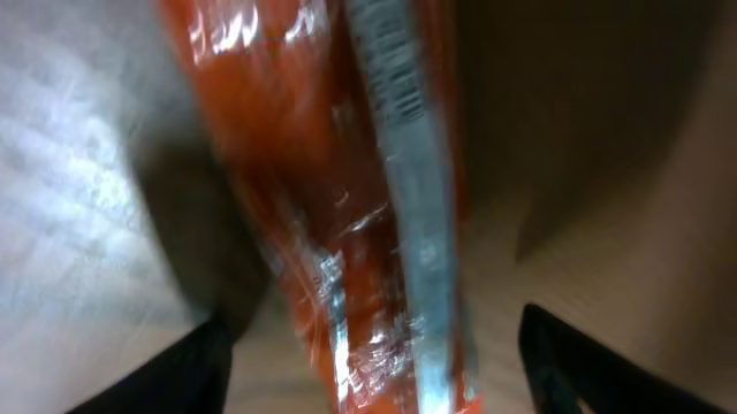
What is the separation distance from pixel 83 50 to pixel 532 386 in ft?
0.371

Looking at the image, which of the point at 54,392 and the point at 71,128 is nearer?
the point at 71,128

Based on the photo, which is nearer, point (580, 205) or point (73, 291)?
point (73, 291)

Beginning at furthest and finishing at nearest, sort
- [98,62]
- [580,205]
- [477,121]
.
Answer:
[580,205]
[477,121]
[98,62]

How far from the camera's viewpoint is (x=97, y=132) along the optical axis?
2.64 inches

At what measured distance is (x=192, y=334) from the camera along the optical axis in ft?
0.264

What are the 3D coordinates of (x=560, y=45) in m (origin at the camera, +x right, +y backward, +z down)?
(0.042, -0.080, -0.035)

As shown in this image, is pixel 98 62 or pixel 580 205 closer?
pixel 98 62

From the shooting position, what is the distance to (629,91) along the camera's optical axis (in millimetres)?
90

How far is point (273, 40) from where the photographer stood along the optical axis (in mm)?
61

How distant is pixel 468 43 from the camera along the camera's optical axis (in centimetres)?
7.5

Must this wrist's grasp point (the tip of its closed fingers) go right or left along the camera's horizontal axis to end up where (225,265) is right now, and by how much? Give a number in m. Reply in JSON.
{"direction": "left", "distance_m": 0.032}

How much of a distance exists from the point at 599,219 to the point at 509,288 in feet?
0.108

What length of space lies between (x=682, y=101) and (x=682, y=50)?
0.014 metres

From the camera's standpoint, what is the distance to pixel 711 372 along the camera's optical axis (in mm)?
177

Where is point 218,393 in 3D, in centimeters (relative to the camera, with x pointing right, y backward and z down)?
(-3.5, -8.9, 4.5)

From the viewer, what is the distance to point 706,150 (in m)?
0.106

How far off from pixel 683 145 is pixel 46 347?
0.561ft

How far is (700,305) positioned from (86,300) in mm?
206

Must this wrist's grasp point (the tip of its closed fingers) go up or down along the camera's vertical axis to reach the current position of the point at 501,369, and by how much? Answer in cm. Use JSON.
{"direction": "down", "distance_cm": 2.5}

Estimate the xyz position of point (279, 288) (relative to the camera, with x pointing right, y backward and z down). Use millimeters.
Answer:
(-21, -93, 21)

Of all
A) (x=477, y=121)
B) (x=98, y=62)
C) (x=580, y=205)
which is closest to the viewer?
(x=98, y=62)

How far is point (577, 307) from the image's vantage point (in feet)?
0.418

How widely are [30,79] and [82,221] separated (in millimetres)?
27

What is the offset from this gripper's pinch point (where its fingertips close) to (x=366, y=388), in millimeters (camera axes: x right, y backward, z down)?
(1, -5, 14)

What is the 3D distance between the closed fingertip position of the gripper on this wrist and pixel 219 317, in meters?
0.037

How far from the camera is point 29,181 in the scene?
68mm
